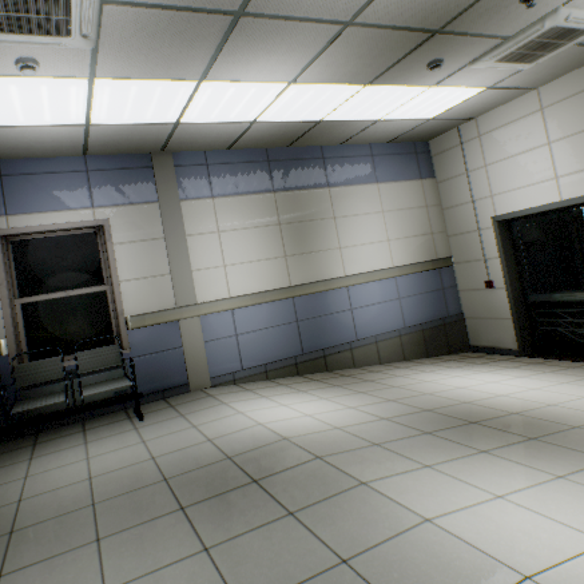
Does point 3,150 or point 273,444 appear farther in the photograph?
point 3,150

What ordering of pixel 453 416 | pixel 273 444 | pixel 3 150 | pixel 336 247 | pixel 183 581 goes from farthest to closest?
pixel 336 247 → pixel 3 150 → pixel 453 416 → pixel 273 444 → pixel 183 581

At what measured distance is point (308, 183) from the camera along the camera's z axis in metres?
6.78

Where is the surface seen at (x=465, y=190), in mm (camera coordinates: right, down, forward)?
(2921, -1771, 7613)

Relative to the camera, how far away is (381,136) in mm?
7116

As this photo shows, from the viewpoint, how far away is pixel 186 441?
151 inches

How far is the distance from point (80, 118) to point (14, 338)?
2.66m

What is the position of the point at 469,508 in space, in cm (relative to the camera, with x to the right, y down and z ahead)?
(89, 110, 241)

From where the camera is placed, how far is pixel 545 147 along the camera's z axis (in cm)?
639

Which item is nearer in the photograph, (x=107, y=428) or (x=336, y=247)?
(x=107, y=428)

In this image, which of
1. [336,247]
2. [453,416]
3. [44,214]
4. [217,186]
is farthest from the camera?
[336,247]

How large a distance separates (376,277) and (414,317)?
1057mm

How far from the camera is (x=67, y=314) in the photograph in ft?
16.8

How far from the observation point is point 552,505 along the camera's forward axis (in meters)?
2.43

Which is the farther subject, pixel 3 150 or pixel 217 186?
pixel 217 186

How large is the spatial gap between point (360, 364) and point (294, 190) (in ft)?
9.62

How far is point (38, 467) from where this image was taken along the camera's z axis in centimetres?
372

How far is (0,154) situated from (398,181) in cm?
613

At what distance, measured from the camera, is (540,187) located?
6.57 meters

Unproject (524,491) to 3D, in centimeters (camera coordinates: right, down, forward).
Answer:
(125, 107, 260)

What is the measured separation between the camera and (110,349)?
16.6 ft

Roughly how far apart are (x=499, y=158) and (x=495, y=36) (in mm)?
2896

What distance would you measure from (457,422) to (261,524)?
2.15 m
